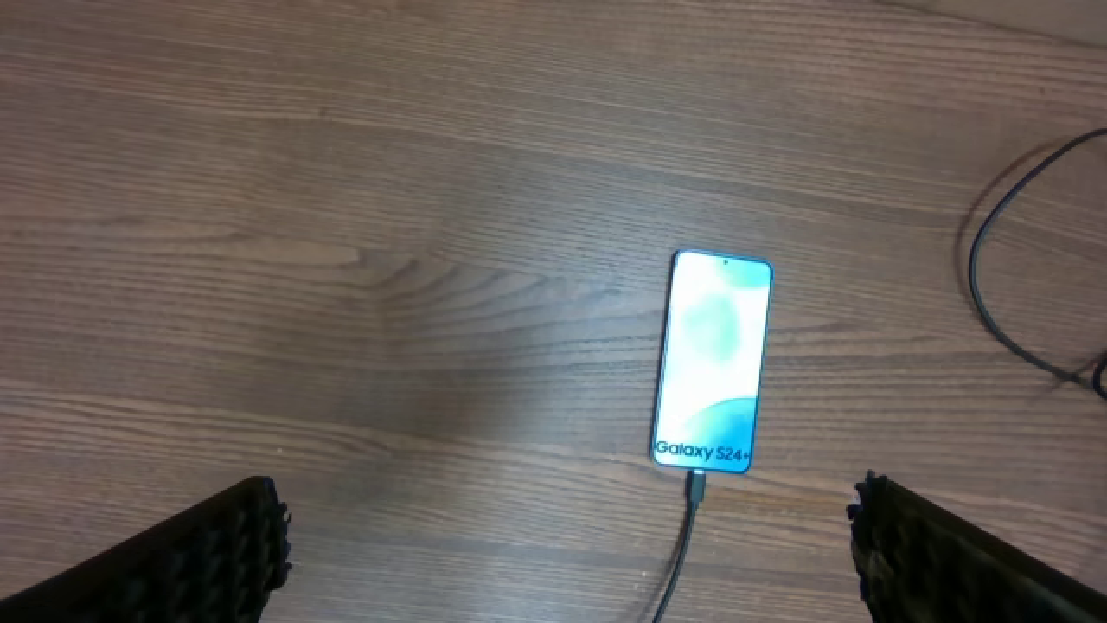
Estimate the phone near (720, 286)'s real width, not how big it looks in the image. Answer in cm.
About 7.4 cm across.

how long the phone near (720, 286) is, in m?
Best guess, 0.156 m.

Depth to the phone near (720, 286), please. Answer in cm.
Roughly 41.2 cm.

